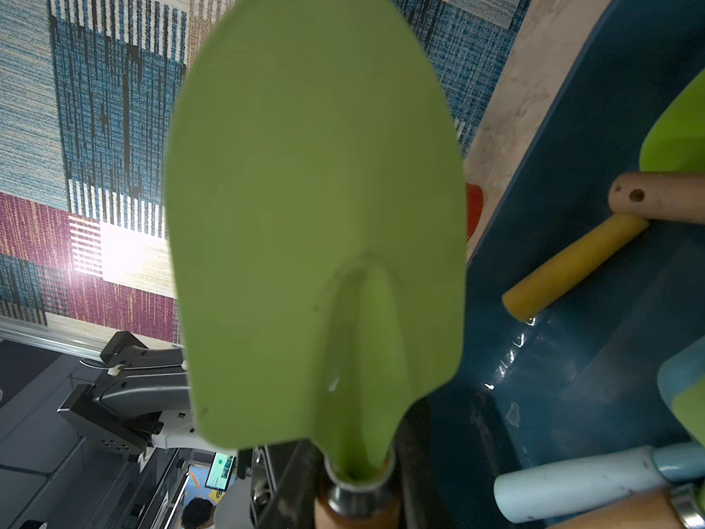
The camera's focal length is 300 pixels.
So how far away from us is the point at <76, 69> in this picture? A rough figure will do.
~21 inches

So how far away from us is the point at <424, 39> in this picture? A rough figure will do.
~20 inches

So how far away from us is the point at <577, 425> in this picture? A rough figure will do.
~8 inches

So how far away from us is the point at <554, 82> in this picture? A rough figure will do.
~13 inches

So how far away from us is the point at <525, 90> in this picture? A rough figure will do.
~15 inches

